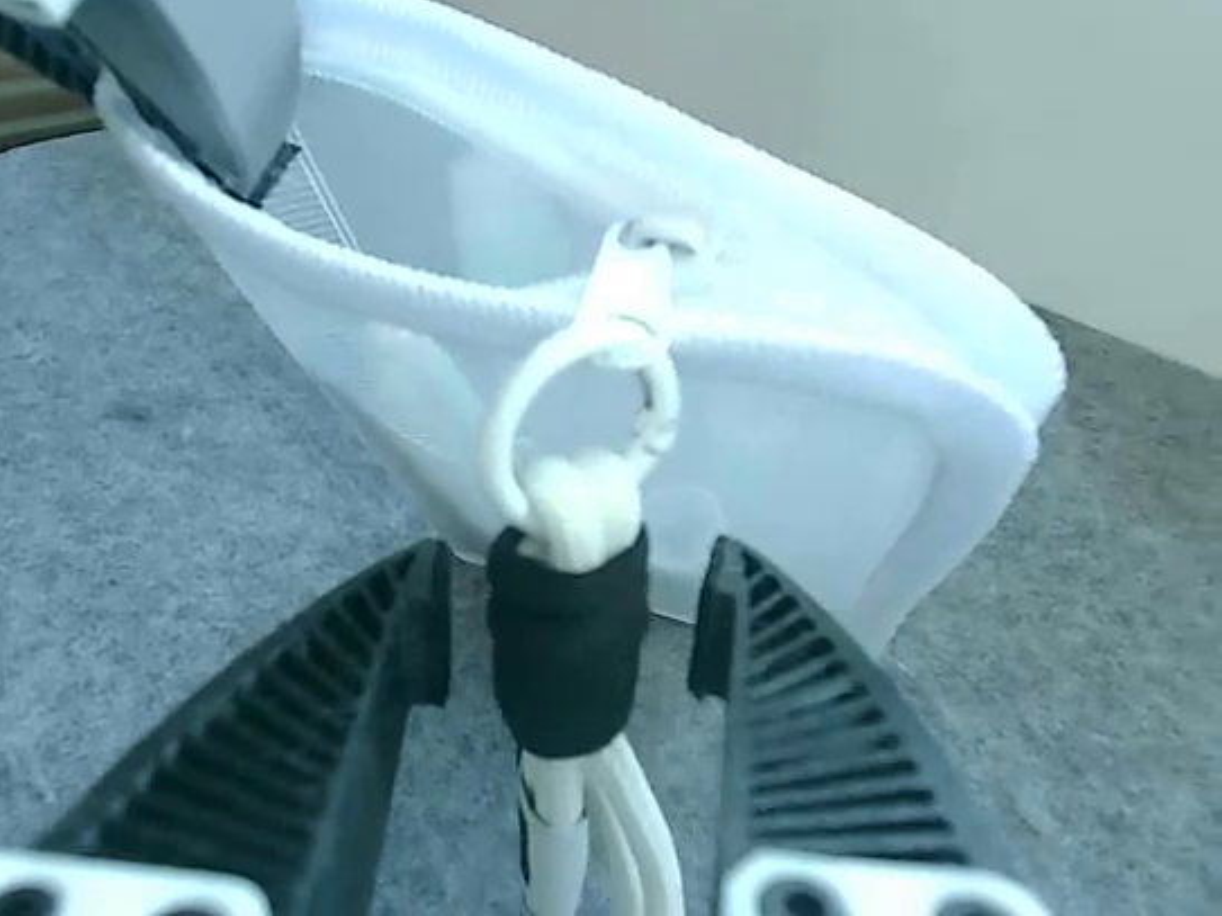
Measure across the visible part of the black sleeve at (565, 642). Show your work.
Real size ~ 1.7 cm
Endpoints: (491, 642), (642, 642)
Size in pixels = 642 - 491 = 151 px
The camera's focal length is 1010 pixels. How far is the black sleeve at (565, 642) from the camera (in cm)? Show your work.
Distance = focal length * real size / size in pixels = 1010 * 1.7 / 151 = 11.4 cm
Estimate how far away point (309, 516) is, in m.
0.326
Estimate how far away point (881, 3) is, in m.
0.441
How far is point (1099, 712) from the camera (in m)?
0.271
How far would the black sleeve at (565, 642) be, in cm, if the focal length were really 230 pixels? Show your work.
Distance = focal length * real size / size in pixels = 230 * 1.7 / 151 = 2.6 cm
